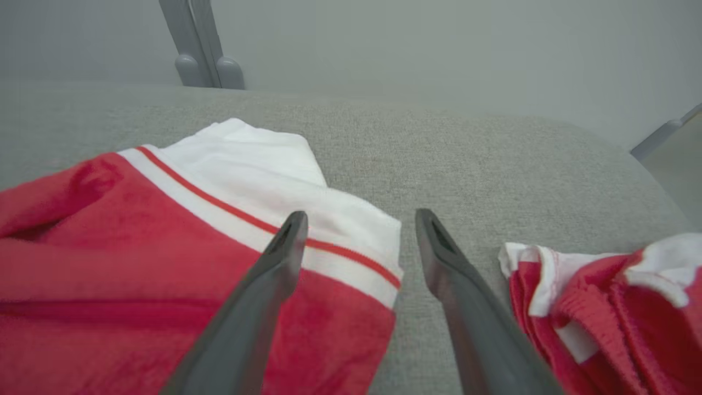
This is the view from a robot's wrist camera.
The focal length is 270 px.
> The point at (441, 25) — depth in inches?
16.7 inches
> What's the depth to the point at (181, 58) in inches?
17.8 inches
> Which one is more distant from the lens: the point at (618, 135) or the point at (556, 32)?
the point at (618, 135)
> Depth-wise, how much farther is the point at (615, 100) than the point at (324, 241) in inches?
16.2 inches
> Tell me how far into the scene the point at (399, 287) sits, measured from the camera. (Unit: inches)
5.1 inches
